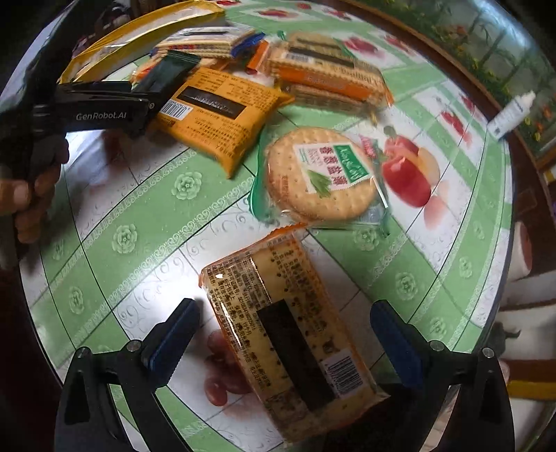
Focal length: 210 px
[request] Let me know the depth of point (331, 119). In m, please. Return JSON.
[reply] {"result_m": 0.164}
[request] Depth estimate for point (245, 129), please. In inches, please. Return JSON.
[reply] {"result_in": 5.0}
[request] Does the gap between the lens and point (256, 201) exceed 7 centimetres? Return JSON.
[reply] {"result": true}
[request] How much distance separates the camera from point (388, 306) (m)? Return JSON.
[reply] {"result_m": 0.097}
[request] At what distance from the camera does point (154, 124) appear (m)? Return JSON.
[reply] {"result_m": 0.142}
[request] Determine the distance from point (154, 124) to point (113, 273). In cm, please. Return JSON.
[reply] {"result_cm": 12.7}
